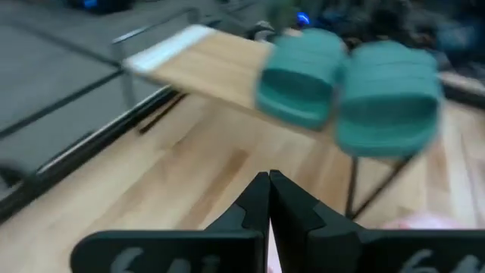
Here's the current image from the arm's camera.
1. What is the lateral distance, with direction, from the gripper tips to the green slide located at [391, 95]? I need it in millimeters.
Roughly 143 millimeters right.
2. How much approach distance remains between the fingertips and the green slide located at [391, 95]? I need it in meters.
Roughly 0.160 meters.
